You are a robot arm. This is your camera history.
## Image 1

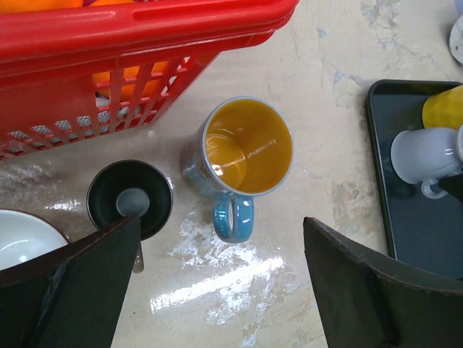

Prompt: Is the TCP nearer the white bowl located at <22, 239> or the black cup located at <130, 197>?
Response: Relative to the fingertips, the closer of the white bowl located at <22, 239> and the black cup located at <130, 197> is the black cup.

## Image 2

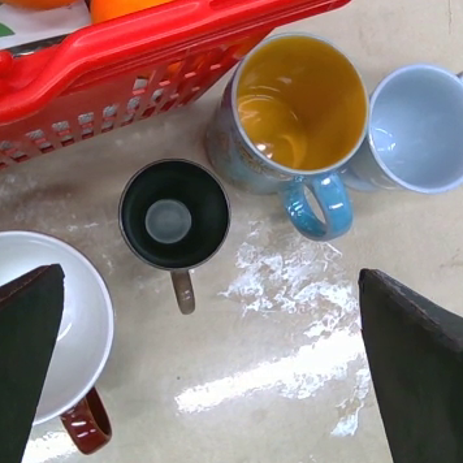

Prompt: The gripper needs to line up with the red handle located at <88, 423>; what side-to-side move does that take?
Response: Lining my fingers up with the red handle located at <88, 423> takes a sideways move of 3.1 in left.

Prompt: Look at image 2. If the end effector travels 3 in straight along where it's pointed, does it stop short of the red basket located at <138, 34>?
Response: no

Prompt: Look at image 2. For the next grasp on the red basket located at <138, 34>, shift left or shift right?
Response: With the gripper as reference, the red basket located at <138, 34> sits to the left.

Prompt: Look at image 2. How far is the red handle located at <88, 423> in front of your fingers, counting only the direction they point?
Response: Along the gripper's pointing direction, the red handle located at <88, 423> lies ahead of the fingertips by 0.7 in.

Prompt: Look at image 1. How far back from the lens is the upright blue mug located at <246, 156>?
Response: Relative to the camera, the upright blue mug located at <246, 156> sits at a depth of 13.5 in.

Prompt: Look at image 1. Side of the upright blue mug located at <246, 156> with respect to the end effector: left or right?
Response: Measured against the claw, the upright blue mug located at <246, 156> lies right.

